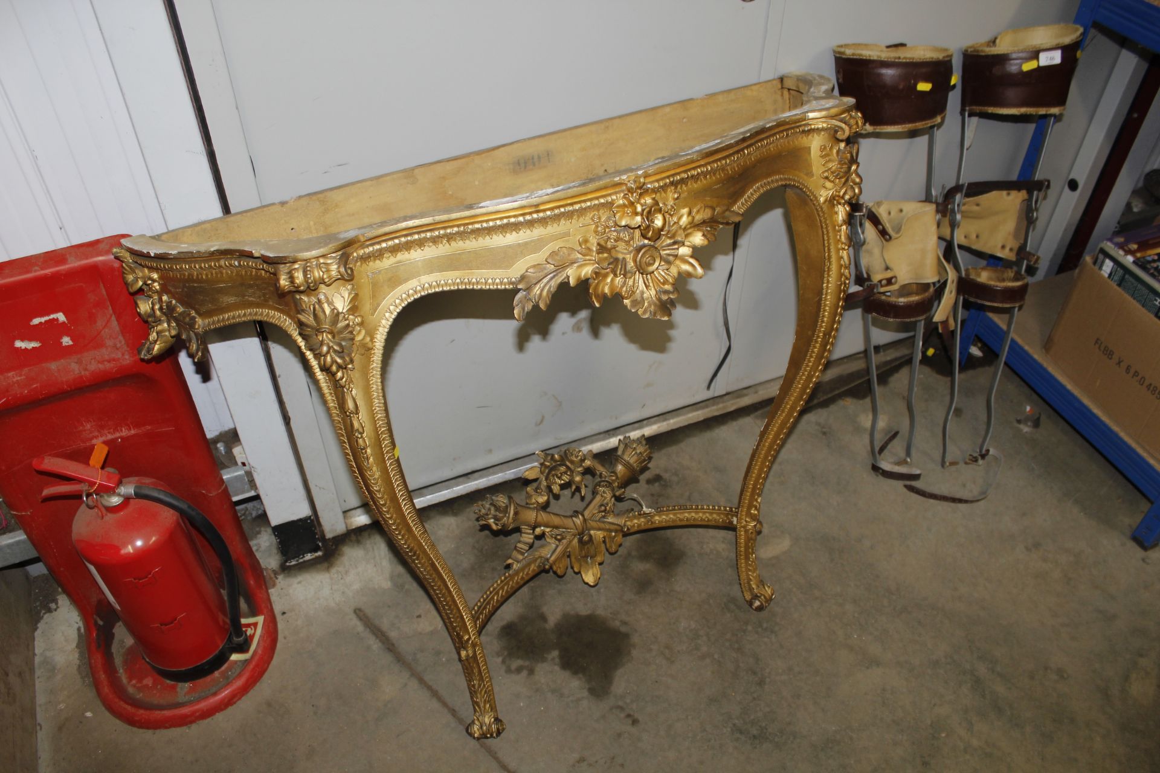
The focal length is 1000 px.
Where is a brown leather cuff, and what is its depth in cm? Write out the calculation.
Pixel: (1021, 71)
Opposite edges: (963, 92), (1079, 50)
Size in the image = √((1079 - 963)² + (92 - 50)²) = 123 px
True size ≈ 23.2 cm
Distance = focal length · true size / size in the image = 1000 · 23.2 / 123 = 188.6 cm
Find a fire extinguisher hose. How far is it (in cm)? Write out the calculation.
Pixel: (214, 543)
Opposite edges: (151, 486), (248, 644)
Size in the image = √((248 - 151)² + (644 - 486)²) = 185 px
True size ≈ 31.4 cm
Distance = focal length · true size / size in the image = 1000 · 31.4 / 185 = 169.7 cm
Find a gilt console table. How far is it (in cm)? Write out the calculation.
Pixel: (528, 247)
Opposite edges: (145, 357), (847, 218)
Size in the image = √((847 - 145)² + (357 - 218)²) = 716 px
True size ≈ 102.4 cm
Distance = focal length · true size / size in the image = 1000 · 102.4 / 716 = 143.0 cm
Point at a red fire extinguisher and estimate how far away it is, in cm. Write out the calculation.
Pixel: (156, 568)
Opposite edges: (54, 457), (223, 663)
Size in the image = √((223 - 54)² + (663 - 457)²) = 266 px
True size ≈ 43.7 cm
Distance = focal length · true size / size in the image = 1000 · 43.7 / 266 = 164.3 cm
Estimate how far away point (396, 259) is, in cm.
132.4
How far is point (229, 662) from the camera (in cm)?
183.9
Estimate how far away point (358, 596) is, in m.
1.97
